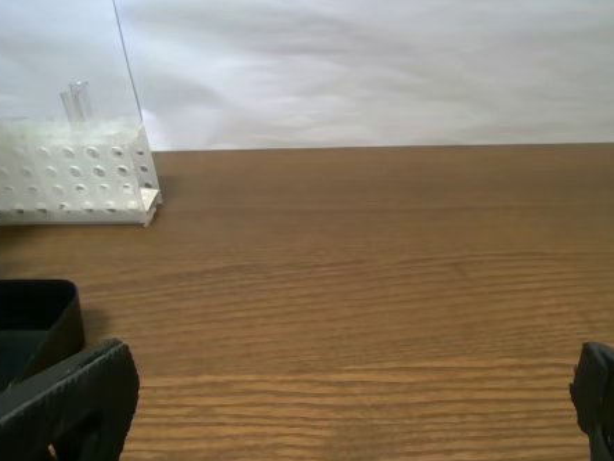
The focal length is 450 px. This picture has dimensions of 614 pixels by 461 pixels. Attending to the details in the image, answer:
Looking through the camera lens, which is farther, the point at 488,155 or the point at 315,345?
the point at 488,155

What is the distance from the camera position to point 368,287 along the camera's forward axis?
1.245 ft

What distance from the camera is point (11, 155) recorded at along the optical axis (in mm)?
446

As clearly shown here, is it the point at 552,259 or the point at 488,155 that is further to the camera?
the point at 488,155

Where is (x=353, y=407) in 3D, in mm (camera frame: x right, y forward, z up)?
(30, 283, -111)

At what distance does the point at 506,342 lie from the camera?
1.044ft

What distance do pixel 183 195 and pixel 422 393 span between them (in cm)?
35.4

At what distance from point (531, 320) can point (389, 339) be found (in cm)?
11.4

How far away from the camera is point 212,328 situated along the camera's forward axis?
1.148 feet

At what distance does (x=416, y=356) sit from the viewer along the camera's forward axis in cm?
31.3

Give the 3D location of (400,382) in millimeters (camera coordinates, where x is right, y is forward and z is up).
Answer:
(62, 296, -101)

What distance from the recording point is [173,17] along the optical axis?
1.794ft

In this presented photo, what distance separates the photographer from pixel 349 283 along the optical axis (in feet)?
1.262

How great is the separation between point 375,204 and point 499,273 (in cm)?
16.1

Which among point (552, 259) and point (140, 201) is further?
point (140, 201)

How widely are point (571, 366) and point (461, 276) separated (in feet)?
0.376

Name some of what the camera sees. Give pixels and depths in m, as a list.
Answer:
- rack (51,182): 0.459 m

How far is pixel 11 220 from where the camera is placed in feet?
1.586
